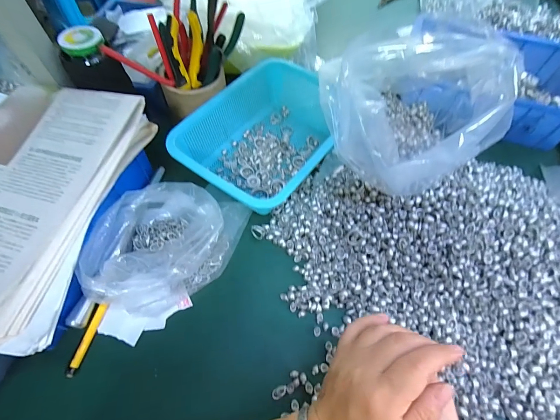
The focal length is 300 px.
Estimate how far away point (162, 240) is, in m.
0.33
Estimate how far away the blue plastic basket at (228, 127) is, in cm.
46.7
